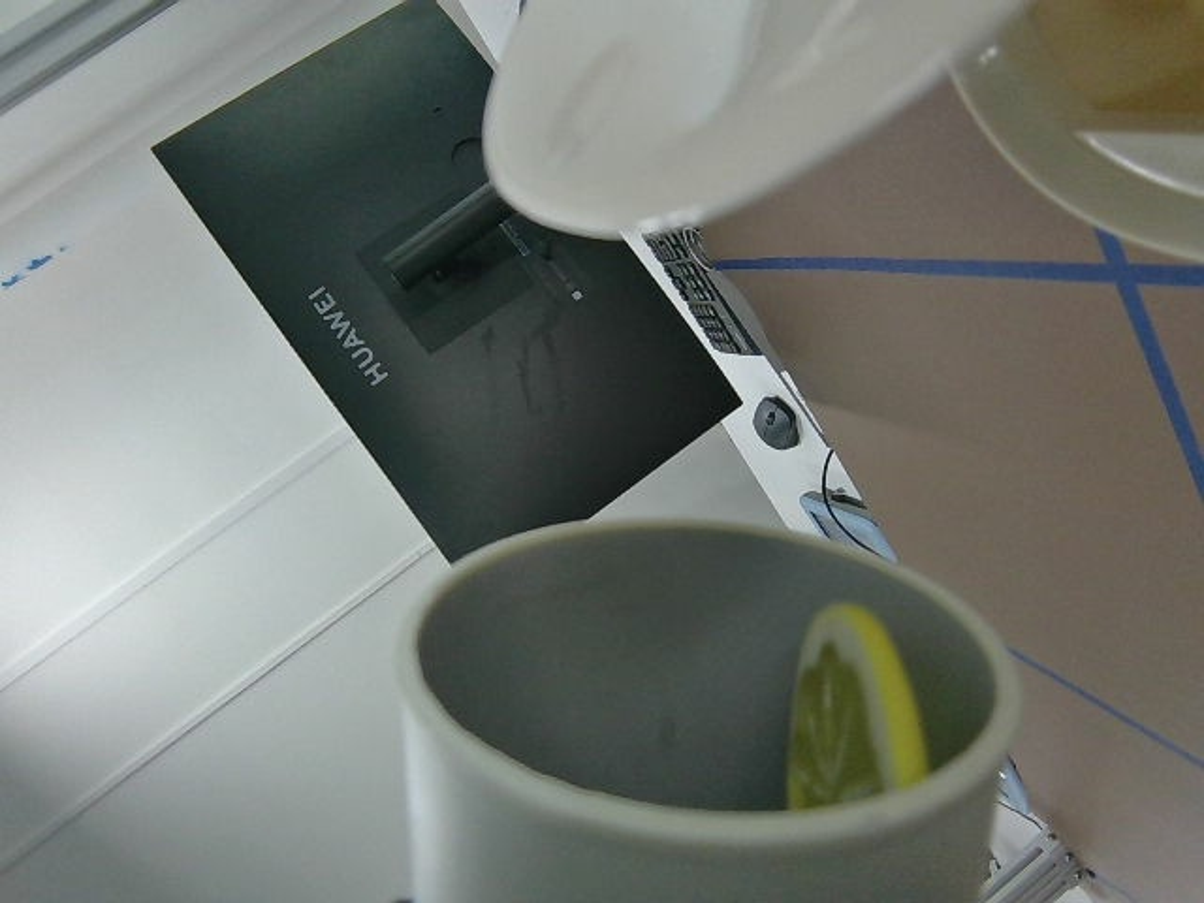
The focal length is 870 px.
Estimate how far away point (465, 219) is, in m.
0.75
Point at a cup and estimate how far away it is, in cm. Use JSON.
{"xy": [595, 672], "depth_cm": 15.0}
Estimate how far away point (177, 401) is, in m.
2.42
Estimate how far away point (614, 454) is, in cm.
81.4
